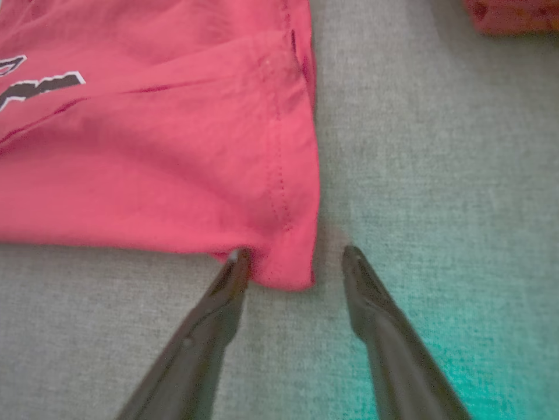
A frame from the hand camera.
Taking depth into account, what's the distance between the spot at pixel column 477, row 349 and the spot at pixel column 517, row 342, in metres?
0.012m
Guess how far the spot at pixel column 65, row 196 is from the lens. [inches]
5.3in
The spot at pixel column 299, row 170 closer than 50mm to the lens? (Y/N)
N
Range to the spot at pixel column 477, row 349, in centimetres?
7.7cm
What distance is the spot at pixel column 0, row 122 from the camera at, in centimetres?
14.9cm
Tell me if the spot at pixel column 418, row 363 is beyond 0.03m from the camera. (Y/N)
Y
